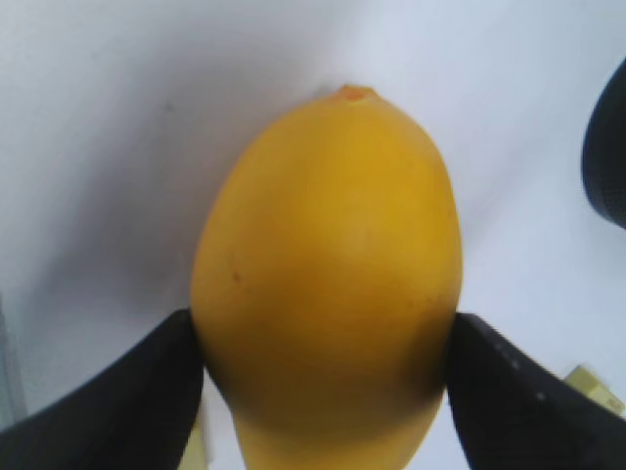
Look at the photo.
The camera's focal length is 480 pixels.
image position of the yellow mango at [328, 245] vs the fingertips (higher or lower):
higher
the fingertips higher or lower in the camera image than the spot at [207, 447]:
higher
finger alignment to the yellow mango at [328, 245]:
0.0 inches to the right, 1.4 inches up
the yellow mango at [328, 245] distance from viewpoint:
3.5 inches
